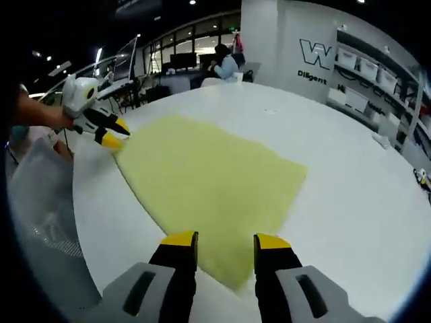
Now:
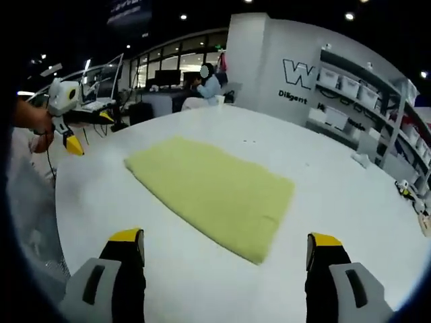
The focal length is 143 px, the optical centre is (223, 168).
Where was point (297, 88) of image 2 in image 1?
[316, 68]
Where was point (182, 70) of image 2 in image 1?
[198, 53]
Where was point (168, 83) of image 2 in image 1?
[184, 66]
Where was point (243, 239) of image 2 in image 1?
[263, 196]
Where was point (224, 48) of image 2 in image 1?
[238, 29]
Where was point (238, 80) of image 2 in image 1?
[256, 60]
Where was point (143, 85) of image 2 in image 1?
[159, 70]
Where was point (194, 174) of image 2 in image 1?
[214, 136]
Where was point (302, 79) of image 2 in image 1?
[320, 59]
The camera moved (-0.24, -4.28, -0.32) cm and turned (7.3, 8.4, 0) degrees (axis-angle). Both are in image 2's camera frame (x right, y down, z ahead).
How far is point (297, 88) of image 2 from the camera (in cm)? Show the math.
Same point in image 1: (316, 68)
Lens distortion: too large to triangulate
Depth by eye ≈ 195.1 cm
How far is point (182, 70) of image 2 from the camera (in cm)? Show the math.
Same point in image 1: (198, 53)
Lens distortion: too large to triangulate
Depth by eye ≈ 338.6 cm
